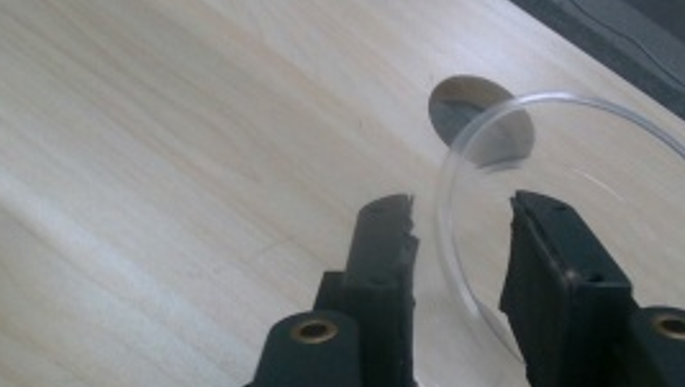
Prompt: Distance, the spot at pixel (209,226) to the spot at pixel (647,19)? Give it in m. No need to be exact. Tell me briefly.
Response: 1.55 meters or so.

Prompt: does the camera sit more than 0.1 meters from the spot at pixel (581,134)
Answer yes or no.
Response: Yes.

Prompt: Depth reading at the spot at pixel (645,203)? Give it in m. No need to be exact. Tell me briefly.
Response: I'd estimate 0.23 meters.

